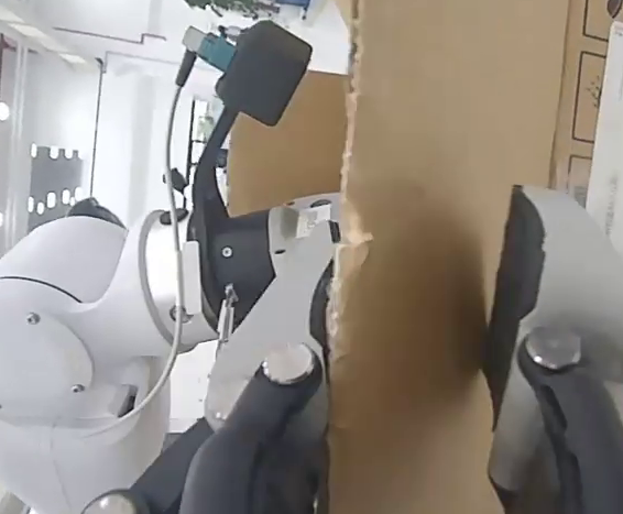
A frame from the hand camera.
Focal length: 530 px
- more distant of pixel (309,220) / pixel (152,46): Pixel (152,46).
- camera-nearest of pixel (149,314) and pixel (47,91): Pixel (149,314).
- less depth (pixel (563,316) vs pixel (179,243)): Pixel (563,316).
- pixel (574,447) depth estimate: 7 cm.
